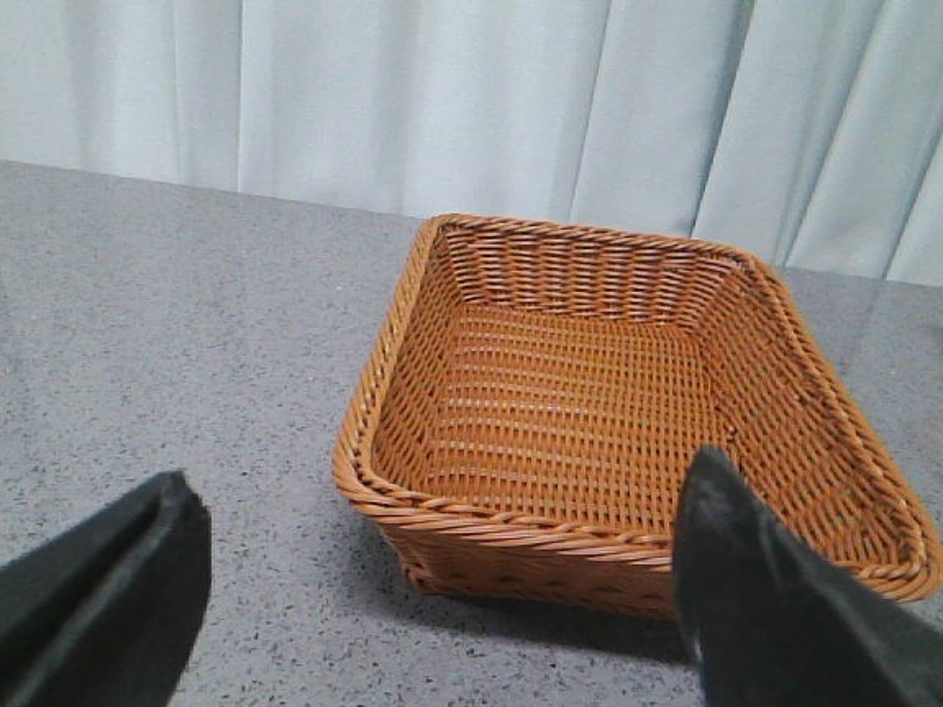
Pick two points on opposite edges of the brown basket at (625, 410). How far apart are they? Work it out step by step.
True size: about 24.5 cm
Edge pixels: (355, 393), (885, 449)
Size in the image = sqrt((885 - 355)^2 + (449 - 393)^2) = 533 px
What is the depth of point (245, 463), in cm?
41.7
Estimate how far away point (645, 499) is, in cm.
41.0
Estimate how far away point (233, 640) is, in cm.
32.0
